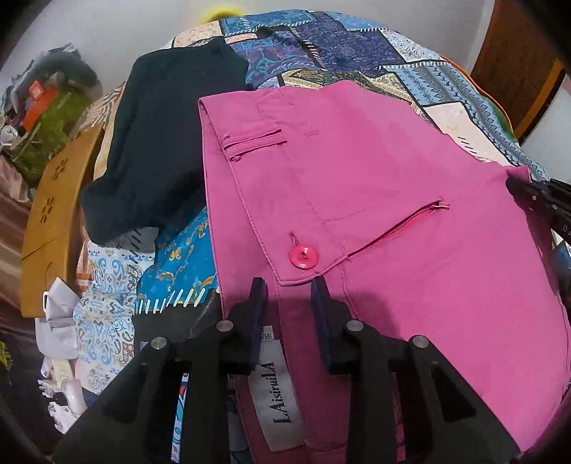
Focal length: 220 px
Query: To end up at the dark navy garment located at column 161, row 143, does the pink button located at column 303, row 256 have to move farther from the camera or closer to it?
a) closer b) farther
Result: b
Query: Pretend the robot grabs the dark navy garment located at column 161, row 143 and brings it to the pink button located at column 303, row 256. Does the gripper carry it left or right in the frame?
a) right b) left
Result: a
Query: When the white label located at column 278, row 410 is moved over to the dark navy garment located at column 161, row 143, does it end up farther from the camera or closer to it?
a) closer b) farther
Result: b
Query: Which way in the image, up or down, should the robot move the white label located at column 278, row 410 to put it at the dark navy garment located at column 161, row 143?
a) up b) down
Result: a
Query: Someone wants to drag the dark navy garment located at column 161, row 143 to the white label located at column 278, row 410. Do they drag it right or left in the picture?
a) right b) left
Result: a
Query: Assess: is the pink button located at column 303, row 256 narrow enough for a finger spread of 0.04 m?
a) Yes b) No
Result: a
